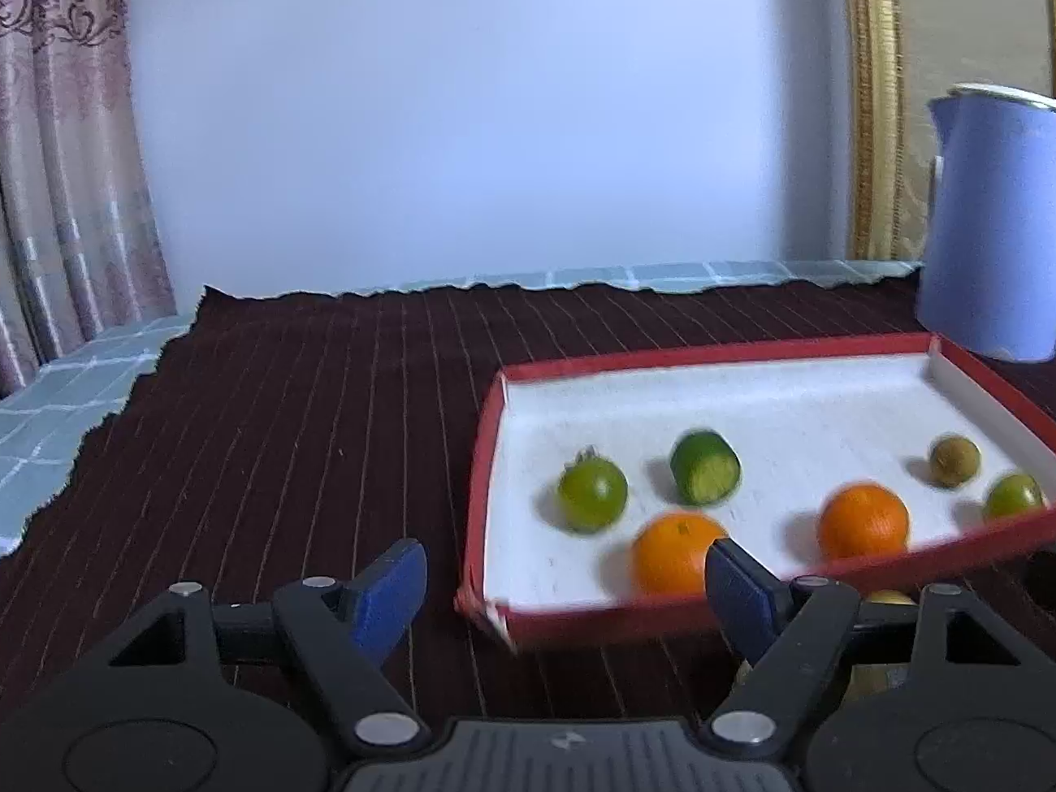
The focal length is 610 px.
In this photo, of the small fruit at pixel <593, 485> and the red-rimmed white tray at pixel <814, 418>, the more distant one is the red-rimmed white tray.
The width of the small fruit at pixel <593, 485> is 3.4 cm.
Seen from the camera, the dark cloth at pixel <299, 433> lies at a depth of 38.8 cm.
